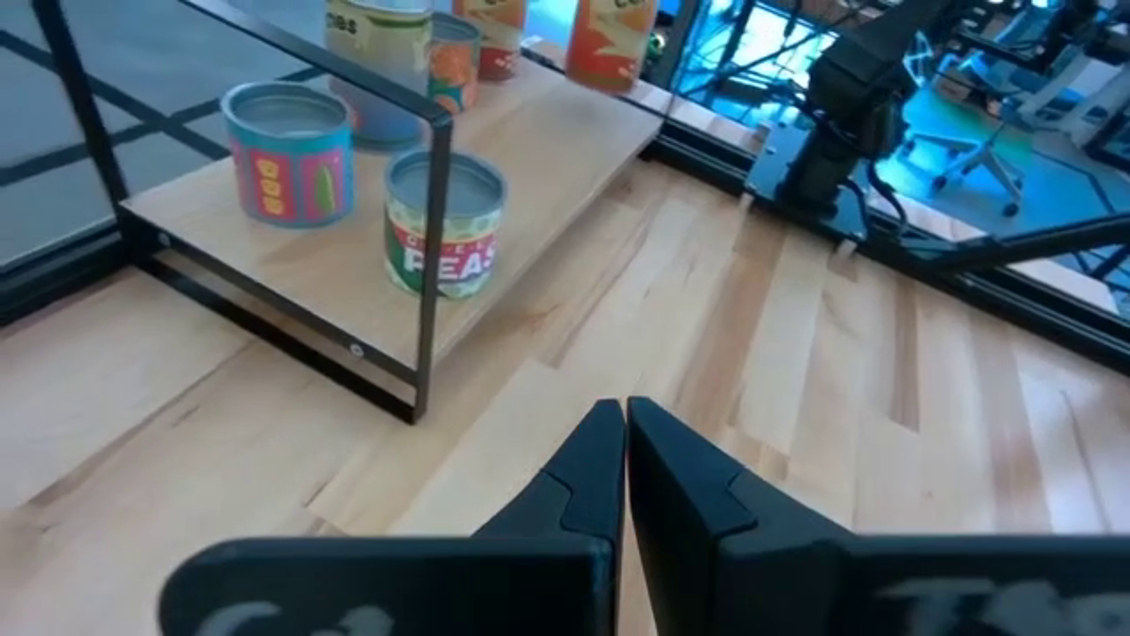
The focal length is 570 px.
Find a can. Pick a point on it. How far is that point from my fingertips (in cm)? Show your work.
Where the fingertips would meet: at (623, 424), depth ≈ 11.0 cm
Can: at (288, 121), depth ≈ 31.6 cm
Ahead = object depth − fingertip depth = 31.6 − 11.0 = 20.6 cm
Right of the fingertips ≈ -16.7 cm
Down from the fingertips ≈ -13.2 cm
Straight-line distance = √(ahead² + right² + down²) = √(20.6² + (-16.7)² + (-13.2)²) = 29.6 cm
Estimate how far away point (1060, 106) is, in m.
3.02
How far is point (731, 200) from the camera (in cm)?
58.4
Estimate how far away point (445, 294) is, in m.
0.32
